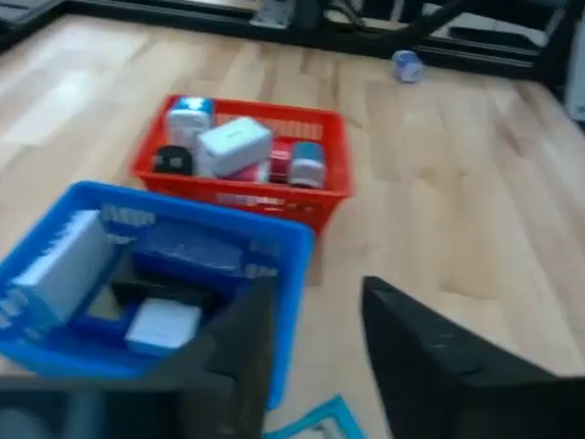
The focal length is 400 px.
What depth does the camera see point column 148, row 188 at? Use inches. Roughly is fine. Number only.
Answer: 10
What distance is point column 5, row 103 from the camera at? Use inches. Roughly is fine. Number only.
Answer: 16
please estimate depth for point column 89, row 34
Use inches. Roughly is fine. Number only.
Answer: 21
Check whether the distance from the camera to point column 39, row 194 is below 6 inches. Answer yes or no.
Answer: no
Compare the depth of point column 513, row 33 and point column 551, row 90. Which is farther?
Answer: point column 513, row 33
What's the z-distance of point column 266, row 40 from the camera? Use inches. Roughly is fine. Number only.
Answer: 23
